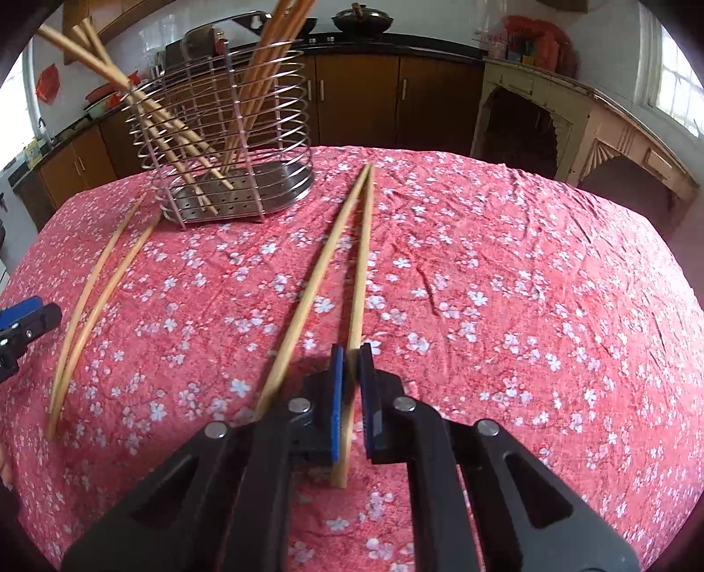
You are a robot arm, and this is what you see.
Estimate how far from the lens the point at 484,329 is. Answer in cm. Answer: ~13.9 cm
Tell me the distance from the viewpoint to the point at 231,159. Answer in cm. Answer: ~21.3 cm
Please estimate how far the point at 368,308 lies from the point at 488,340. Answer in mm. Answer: ~70 mm
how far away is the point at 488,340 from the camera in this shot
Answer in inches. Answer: ~5.3 in
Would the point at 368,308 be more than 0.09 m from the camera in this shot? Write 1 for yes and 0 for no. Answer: 1
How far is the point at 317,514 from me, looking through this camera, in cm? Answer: ~8.2 cm
